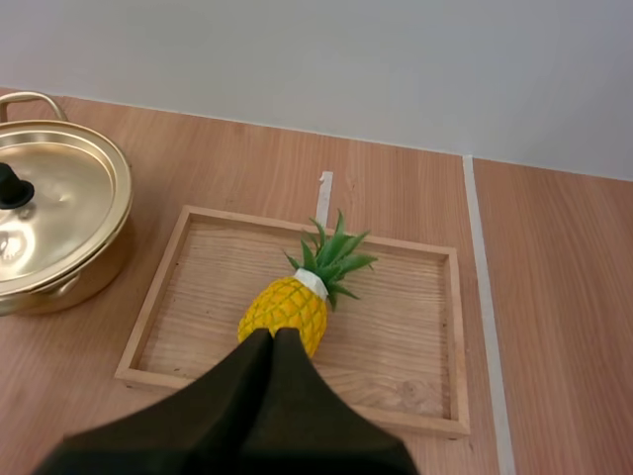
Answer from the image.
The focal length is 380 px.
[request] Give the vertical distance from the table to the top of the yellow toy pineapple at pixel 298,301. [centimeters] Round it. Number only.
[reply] 7
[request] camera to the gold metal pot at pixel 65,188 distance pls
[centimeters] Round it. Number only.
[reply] 30
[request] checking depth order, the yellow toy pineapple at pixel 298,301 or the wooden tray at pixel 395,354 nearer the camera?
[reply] yellow toy pineapple
